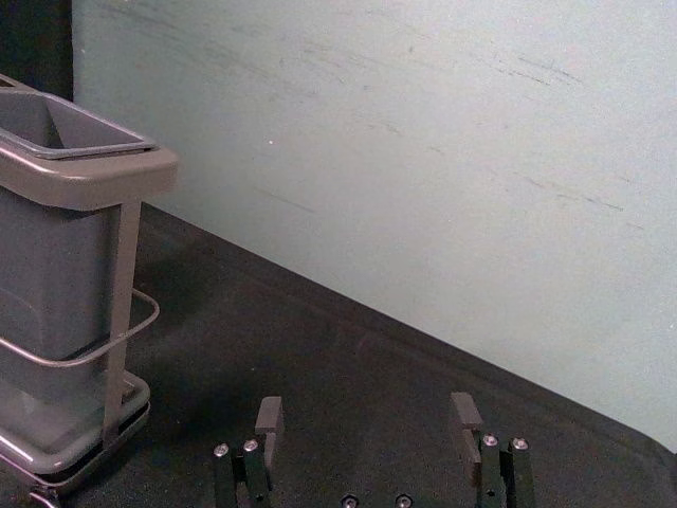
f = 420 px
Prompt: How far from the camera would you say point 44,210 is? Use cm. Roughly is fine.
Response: 14 cm

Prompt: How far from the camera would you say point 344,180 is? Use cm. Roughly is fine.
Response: 71 cm

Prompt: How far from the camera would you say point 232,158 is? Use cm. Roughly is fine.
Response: 77 cm

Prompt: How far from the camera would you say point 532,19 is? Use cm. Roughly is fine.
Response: 53 cm

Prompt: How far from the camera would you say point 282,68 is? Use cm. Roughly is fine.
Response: 67 cm

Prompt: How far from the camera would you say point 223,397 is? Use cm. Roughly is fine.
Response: 28 cm

